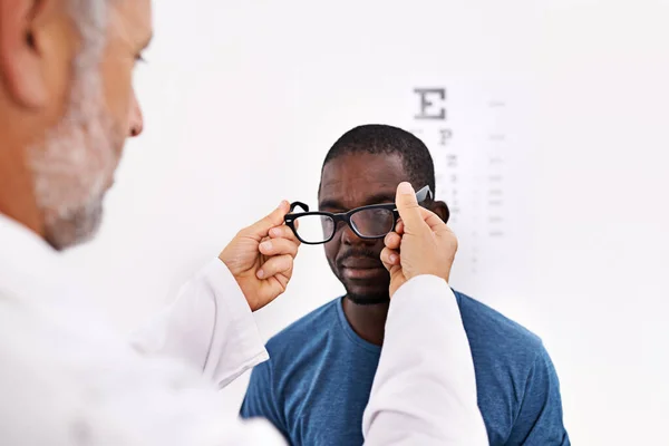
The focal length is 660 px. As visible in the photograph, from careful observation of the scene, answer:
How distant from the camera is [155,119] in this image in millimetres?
1233

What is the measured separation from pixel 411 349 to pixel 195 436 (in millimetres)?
274

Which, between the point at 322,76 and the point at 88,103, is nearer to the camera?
the point at 88,103

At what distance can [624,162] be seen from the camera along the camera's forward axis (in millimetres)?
1170

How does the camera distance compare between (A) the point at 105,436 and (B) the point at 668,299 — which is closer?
(A) the point at 105,436

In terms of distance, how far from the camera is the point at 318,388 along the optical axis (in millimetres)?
1108

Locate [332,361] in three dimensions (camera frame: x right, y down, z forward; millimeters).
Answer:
(-3, 235, 1125)

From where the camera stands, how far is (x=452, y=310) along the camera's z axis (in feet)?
2.29

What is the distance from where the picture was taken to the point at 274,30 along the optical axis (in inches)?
47.2

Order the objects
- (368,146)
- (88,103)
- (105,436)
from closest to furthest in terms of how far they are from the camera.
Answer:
(105,436)
(88,103)
(368,146)

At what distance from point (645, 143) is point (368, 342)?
600 mm

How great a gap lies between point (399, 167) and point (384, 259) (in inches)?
10.4

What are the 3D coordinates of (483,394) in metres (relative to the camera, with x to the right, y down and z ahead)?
(0.23, 0.27, 1.03)

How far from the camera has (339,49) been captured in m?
1.18

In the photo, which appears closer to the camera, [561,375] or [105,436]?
[105,436]

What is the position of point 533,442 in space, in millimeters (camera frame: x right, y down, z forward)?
(309, 340, 1030)

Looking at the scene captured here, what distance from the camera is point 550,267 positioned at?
117 cm

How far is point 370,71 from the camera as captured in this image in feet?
3.89

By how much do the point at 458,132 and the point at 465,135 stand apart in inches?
0.5

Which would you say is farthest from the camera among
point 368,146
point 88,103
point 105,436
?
point 368,146

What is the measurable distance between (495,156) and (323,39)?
14.6 inches

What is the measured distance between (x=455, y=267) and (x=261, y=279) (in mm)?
395

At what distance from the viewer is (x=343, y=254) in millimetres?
1104
